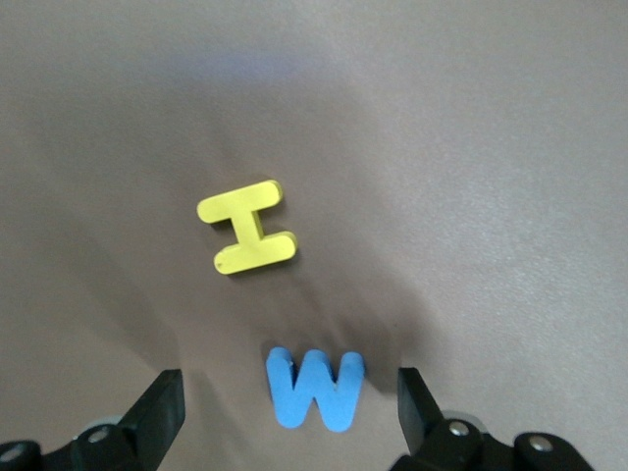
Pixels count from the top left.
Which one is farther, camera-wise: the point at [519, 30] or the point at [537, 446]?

The point at [519, 30]

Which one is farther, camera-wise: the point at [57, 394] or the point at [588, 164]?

The point at [57, 394]

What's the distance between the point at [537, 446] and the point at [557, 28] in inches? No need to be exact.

5 in

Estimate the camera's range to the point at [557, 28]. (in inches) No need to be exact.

5 in

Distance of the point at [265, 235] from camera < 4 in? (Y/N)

N

